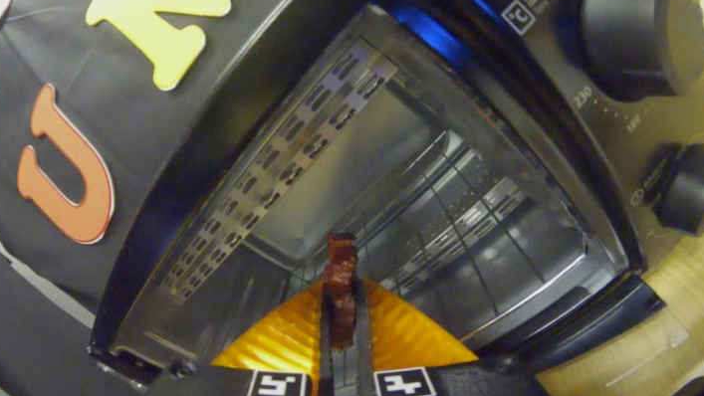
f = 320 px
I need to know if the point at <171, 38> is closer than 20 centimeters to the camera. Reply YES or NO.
NO

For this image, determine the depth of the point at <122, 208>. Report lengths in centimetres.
46 centimeters

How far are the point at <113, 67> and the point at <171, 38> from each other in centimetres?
13 centimeters

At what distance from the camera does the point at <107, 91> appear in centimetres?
39 centimeters

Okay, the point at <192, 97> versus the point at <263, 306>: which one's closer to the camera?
The point at <263, 306>

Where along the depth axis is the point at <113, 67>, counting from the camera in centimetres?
37 centimeters

